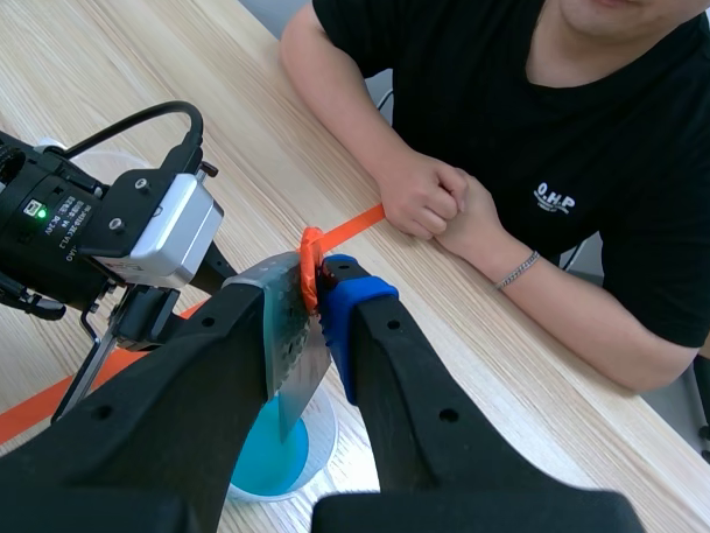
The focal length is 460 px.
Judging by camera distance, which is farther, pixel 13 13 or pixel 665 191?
pixel 13 13

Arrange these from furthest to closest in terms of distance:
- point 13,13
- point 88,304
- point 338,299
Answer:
point 13,13 > point 88,304 > point 338,299

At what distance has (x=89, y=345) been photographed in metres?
0.375

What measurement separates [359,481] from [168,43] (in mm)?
588

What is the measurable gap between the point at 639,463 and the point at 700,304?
0.618 feet

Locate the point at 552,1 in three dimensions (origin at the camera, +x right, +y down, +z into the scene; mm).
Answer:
(212, -285, 480)

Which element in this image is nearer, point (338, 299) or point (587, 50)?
point (338, 299)

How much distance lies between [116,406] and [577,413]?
55.0 cm

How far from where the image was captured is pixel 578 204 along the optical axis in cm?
55.0

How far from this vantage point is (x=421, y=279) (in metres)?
0.538

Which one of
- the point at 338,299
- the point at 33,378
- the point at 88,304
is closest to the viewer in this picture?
the point at 338,299

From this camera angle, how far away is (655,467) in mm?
509

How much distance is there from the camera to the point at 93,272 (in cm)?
22.6

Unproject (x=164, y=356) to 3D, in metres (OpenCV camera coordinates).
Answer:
(-0.032, 0.015, 0.076)

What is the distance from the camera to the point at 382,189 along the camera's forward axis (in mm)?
572

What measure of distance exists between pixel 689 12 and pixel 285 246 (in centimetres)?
43.0

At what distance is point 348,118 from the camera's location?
0.586 meters

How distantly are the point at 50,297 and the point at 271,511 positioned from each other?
23.3 cm

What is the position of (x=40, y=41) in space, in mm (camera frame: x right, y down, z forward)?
(-371, -266, 530)

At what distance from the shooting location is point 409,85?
0.608 metres

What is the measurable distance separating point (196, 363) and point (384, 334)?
0.034 m

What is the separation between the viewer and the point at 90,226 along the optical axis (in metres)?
0.195

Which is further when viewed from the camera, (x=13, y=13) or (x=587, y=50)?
(x=13, y=13)
